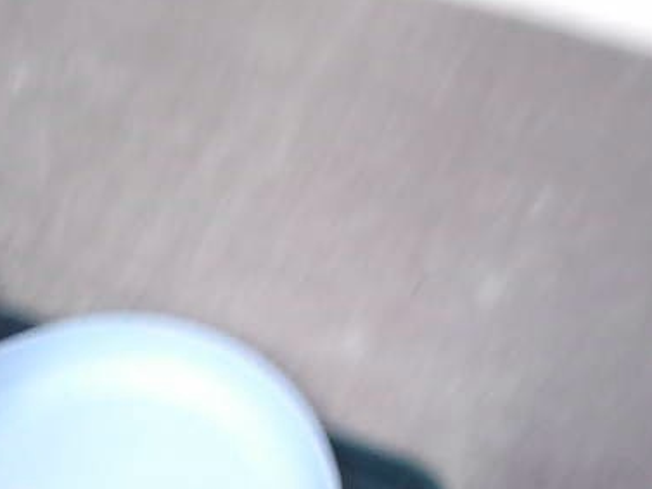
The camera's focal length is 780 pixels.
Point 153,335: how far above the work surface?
31 mm.

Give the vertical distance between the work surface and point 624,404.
0 mm.

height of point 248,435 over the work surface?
17 mm.

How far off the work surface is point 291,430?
29 mm.

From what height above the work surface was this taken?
343 mm.

